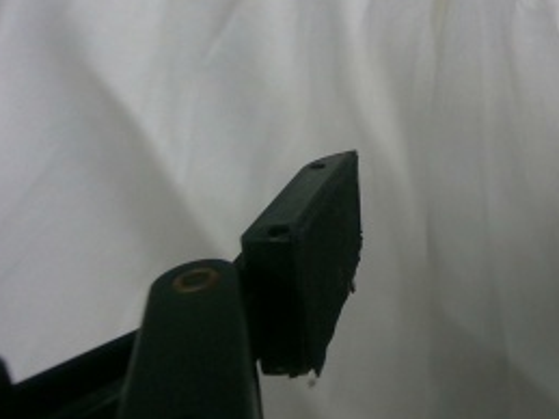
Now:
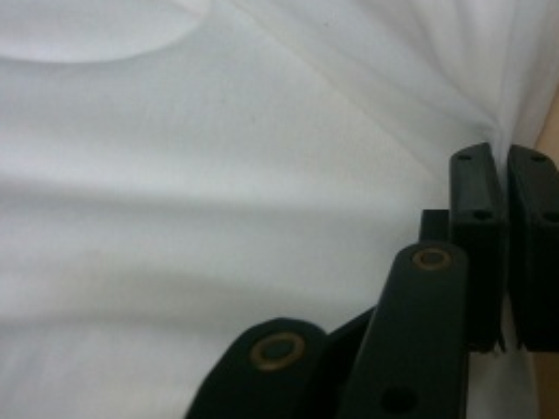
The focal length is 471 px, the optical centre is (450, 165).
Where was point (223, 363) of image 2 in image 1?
on the gripper
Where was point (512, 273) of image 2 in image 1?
on the gripper
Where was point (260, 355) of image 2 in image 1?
on the gripper
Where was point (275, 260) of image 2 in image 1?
out of view
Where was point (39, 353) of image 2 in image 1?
out of view
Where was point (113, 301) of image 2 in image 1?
out of view
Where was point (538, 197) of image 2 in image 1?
on the gripper
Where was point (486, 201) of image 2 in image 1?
on the gripper
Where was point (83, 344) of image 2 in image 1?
out of view
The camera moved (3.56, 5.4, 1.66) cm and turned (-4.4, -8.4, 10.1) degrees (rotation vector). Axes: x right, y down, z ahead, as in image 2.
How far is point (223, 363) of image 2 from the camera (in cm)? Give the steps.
Match in image 1: it moves with the camera, so can't triangulate
Depth ~ 5.6 cm
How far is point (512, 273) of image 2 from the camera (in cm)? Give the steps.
Match in image 1: it moves with the camera, so can't triangulate
Depth ~ 8.5 cm
